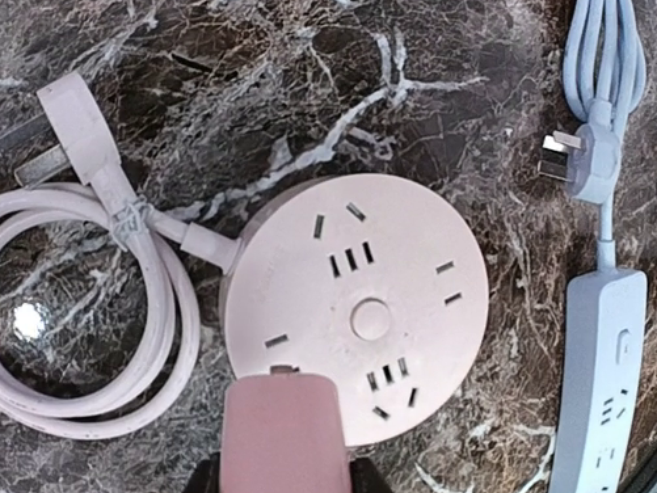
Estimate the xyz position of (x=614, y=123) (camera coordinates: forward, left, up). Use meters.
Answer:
(0.187, -0.142, 0.059)

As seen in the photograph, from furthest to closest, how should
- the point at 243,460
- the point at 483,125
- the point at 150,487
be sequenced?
1. the point at 483,125
2. the point at 150,487
3. the point at 243,460

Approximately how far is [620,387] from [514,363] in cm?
6.9

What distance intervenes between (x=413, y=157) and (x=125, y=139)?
0.116 m

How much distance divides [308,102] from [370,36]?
0.041 m

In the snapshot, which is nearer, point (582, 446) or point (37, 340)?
point (37, 340)

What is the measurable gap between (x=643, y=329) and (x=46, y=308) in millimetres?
290

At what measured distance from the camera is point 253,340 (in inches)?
5.66

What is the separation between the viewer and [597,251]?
0.685ft

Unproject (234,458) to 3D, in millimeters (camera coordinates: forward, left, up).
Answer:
(80, 18, -41)

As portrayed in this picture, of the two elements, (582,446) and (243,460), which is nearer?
(243,460)

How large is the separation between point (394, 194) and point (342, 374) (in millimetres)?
65

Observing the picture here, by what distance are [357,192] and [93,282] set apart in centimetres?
10.3

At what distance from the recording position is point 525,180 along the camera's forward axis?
0.666 ft

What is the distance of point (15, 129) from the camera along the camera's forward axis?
0.138m

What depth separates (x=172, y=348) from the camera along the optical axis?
0.539 ft

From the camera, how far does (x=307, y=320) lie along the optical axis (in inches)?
5.83

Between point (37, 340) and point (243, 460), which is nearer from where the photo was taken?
point (243, 460)

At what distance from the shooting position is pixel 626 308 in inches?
7.82

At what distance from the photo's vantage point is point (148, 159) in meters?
0.155

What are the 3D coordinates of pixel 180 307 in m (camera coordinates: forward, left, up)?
(0.158, 0.054, -0.023)

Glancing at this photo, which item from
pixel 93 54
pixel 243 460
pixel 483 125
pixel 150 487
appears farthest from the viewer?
pixel 483 125

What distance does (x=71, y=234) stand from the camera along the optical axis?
0.489 ft
